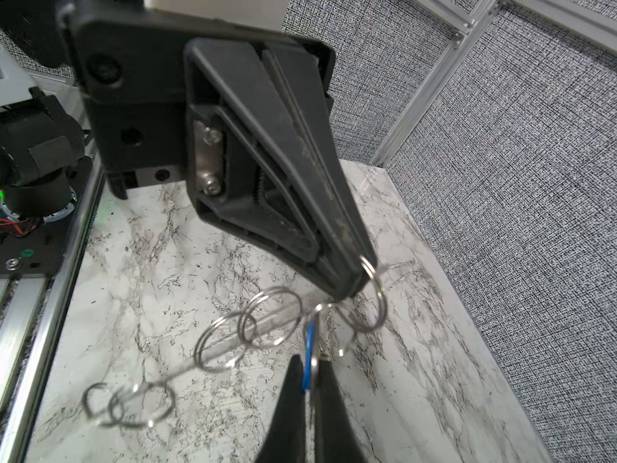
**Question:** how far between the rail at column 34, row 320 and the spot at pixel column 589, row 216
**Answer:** 82.6 centimeters

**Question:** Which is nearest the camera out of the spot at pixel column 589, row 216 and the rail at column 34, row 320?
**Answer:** the rail at column 34, row 320

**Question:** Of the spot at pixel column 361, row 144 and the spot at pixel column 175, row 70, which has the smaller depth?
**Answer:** the spot at pixel column 175, row 70

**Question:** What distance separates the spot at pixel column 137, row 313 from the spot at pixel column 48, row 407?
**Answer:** 10.3 centimeters

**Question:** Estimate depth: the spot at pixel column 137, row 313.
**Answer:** 33.1 centimeters

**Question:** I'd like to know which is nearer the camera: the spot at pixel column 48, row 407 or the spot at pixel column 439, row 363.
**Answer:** the spot at pixel column 48, row 407

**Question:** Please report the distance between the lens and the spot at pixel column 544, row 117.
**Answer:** 50.5 centimeters

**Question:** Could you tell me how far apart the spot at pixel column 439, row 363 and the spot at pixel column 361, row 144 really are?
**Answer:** 61.8 centimeters

